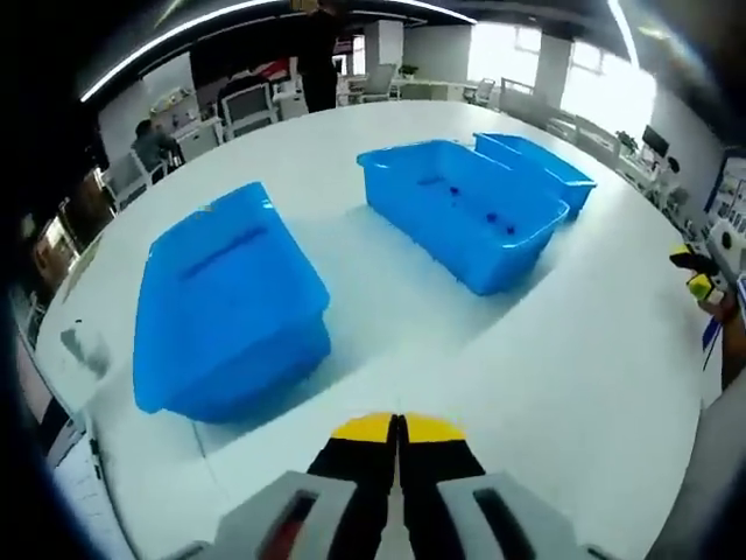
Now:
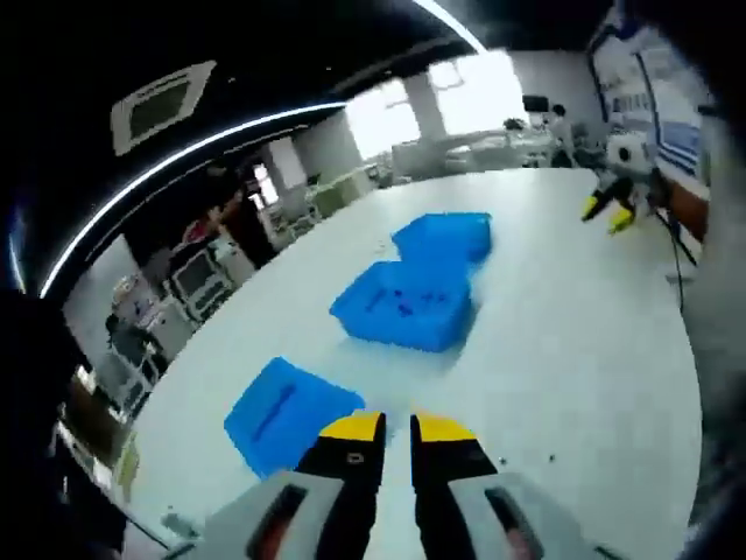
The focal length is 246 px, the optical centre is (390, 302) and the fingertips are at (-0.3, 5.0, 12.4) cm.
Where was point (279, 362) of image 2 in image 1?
[255, 189]
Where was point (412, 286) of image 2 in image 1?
[477, 193]
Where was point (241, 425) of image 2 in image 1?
[168, 255]
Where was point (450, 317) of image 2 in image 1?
[510, 259]
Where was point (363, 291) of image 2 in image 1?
[412, 160]
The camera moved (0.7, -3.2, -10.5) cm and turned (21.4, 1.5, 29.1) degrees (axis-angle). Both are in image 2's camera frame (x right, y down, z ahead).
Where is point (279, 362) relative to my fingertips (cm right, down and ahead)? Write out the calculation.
Match in image 1: (255, 189)
Lens distortion: too large to triangulate
Depth by eye ≈ 29.1 cm
Right of the camera ≈ -14.6 cm
Down from the camera ≈ 7.8 cm
From the fingertips = (right, down, depth) − fingertips = (-14.6, 7.8, 29.1) − (-0.3, 5.0, 12.4) = (-14.3, 2.8, 16.7) cm
Is that point where the fingertips would close? no
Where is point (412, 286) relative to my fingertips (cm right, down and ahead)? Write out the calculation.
Match in image 1: (477, 193)
Lens distortion: too large to triangulate
Depth by eye ≈ 37.8 cm
Right of the camera = (x − centre x) × depth ÷ focal length = (412 − 390) × 37.8 ÷ 246 = 3.4 cm
Down from the camera = (y − centre y) × depth ÷ focal length = (286 − 302) × 37.8 ÷ 246 = -2.5 cm
From the fingertips = (right, down, depth) − fingertips = (3.4, -2.5, 37.8) − (-0.3, 5.0, 12.4) = (3.7, -7.5, 25.4) cm
Is that point where the fingertips would close? no
